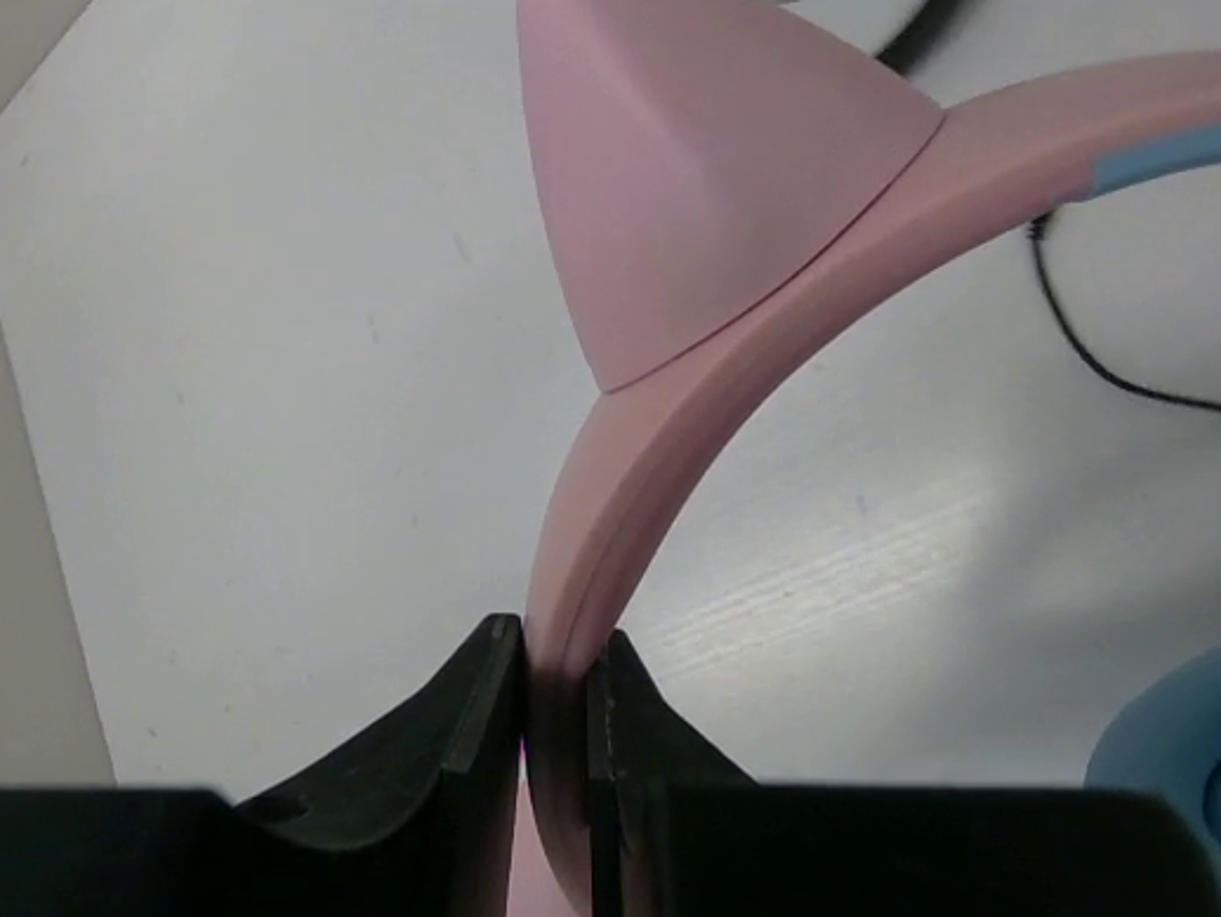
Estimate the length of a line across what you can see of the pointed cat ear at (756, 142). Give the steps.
True span ≈ 4.6 cm
Edges: (539, 183), (940, 108)
Span in the image = √((940 − 539)² + (183 − 108)²) = 408 px
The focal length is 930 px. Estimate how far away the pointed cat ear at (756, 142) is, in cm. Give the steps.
Depth = focal length × true span / span in the image = 930 × 4.6 / 408 = 10.5 cm
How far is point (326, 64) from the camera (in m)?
0.486
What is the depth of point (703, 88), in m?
0.100
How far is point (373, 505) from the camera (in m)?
0.468
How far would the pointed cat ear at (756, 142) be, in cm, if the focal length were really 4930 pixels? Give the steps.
Depth = focal length × true span / span in the image = 4930 × 4.6 / 408 = 55.6 cm
